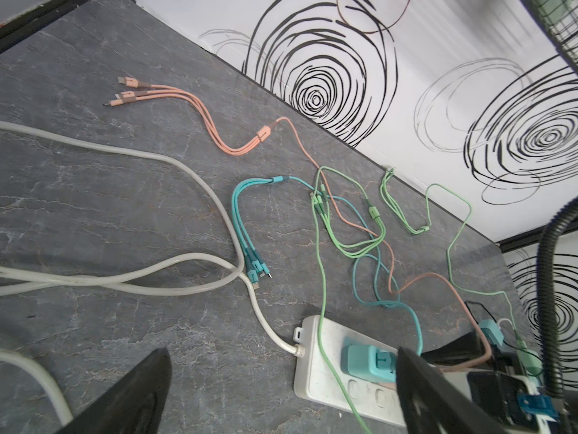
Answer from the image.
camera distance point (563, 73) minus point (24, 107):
20.5 cm
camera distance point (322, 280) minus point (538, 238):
-38.6 cm
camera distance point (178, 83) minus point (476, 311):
-16.4 cm
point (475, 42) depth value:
43.2 cm
